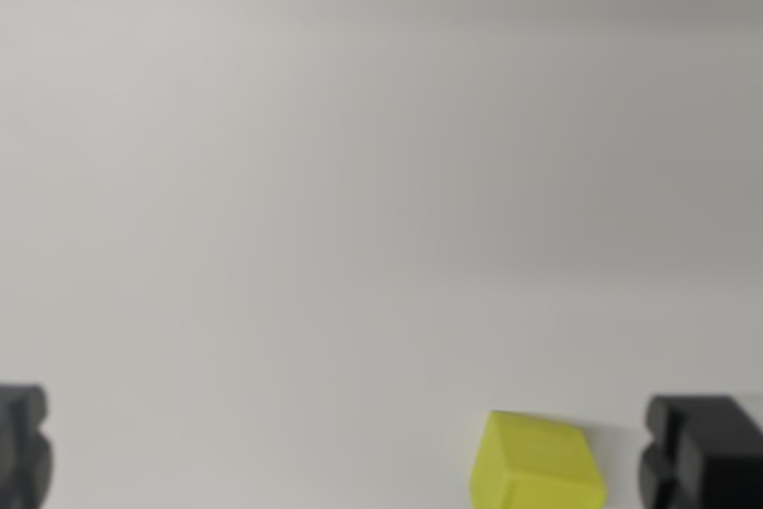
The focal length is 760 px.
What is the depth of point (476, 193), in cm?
39.9
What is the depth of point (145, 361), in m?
0.439
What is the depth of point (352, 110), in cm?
38.8
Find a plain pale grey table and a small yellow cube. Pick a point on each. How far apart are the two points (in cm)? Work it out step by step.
Plain pale grey table: pixel (311, 147), depth ≈ 39.5 cm
Small yellow cube: pixel (534, 490), depth ≈ 39.2 cm
Difference in the image plane ≈ 21.1 cm
Depth difference = 39.5 − 39.2 = 0.3 cm
Straight-line distance = √(difference in the image plane² + depth difference²) = √(21.1² + 0.3²) = 21.1 cm
